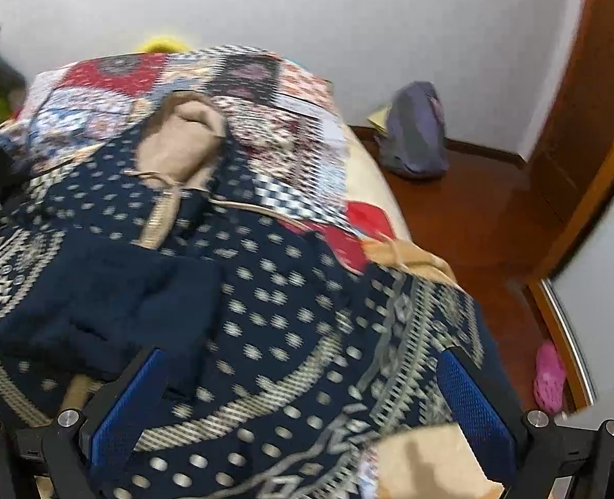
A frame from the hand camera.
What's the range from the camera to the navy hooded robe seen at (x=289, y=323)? Close to 26.4 cm.
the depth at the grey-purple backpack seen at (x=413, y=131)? About 130.1 cm from the camera.
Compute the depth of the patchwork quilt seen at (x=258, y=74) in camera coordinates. Roughly 58.9 cm from the viewpoint.
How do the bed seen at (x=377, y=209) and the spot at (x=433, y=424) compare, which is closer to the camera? I'd say the spot at (x=433, y=424).
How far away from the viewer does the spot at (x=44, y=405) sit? 14.4 cm from the camera.
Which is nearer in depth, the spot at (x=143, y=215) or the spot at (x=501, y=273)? The spot at (x=143, y=215).
